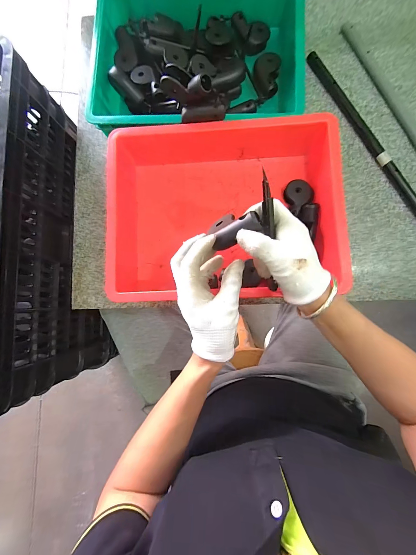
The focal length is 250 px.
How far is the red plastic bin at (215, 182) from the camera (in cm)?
39.7
